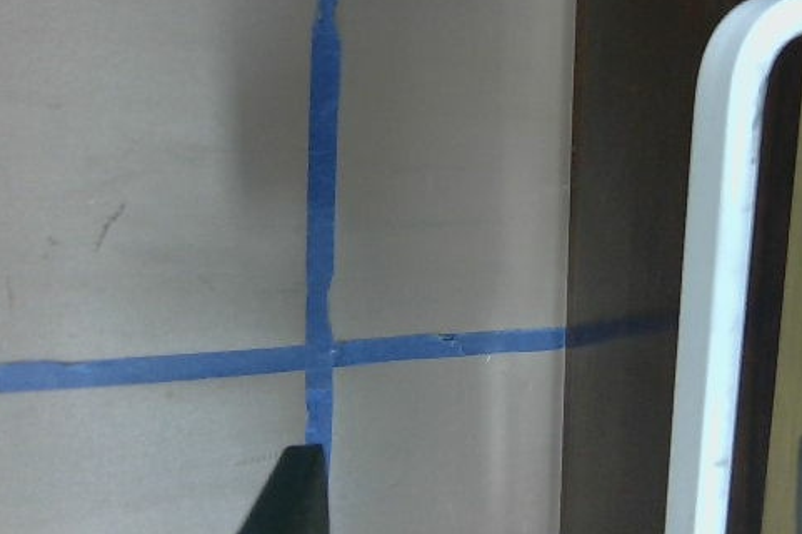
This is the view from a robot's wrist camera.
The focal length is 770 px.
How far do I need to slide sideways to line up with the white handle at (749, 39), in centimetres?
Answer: right 3.4
